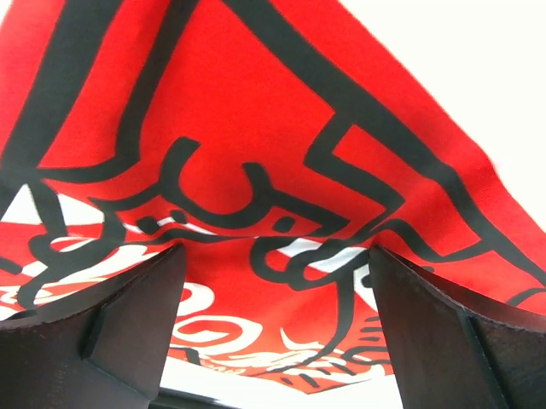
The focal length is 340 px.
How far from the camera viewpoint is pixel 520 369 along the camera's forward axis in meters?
0.057

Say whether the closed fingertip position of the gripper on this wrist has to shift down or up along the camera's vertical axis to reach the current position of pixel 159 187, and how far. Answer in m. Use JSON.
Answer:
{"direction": "up", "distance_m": 0.026}

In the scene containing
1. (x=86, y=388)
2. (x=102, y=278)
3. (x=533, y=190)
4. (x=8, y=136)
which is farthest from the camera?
(x=102, y=278)

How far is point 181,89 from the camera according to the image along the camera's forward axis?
0.094 metres

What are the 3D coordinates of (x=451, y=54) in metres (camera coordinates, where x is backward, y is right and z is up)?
(-0.089, 0.046, 0.042)

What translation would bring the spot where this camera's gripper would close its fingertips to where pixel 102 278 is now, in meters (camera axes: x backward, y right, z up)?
(-0.005, -0.081, -0.014)

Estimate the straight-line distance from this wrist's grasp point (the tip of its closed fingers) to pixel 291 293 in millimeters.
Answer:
28

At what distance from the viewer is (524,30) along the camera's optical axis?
8.6cm

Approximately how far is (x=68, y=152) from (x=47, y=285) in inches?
3.54

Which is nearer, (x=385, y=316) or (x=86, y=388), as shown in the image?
(x=86, y=388)

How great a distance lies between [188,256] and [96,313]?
0.228 feet

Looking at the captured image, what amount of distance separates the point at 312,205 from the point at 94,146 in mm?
75

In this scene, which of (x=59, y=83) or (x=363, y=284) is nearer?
(x=59, y=83)

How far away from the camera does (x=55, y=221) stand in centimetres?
12.8

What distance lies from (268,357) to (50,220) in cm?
15.1

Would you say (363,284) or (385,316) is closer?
(385,316)

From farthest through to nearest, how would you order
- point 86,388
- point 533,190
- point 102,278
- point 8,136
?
point 102,278 > point 533,190 > point 8,136 > point 86,388

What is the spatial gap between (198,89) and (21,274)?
0.415 feet

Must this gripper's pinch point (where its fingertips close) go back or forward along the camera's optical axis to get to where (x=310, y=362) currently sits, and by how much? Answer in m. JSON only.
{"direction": "forward", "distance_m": 0.073}

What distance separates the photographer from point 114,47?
81mm

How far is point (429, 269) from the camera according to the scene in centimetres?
14.7

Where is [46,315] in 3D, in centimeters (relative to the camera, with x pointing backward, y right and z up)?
(-6.8, -4.8, -2.2)

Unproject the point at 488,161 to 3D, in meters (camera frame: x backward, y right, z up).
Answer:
(-0.113, 0.071, 0.017)

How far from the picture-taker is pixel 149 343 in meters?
0.106

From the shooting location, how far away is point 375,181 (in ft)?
0.385

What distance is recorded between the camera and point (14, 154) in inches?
3.98

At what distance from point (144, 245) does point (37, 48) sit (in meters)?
0.081
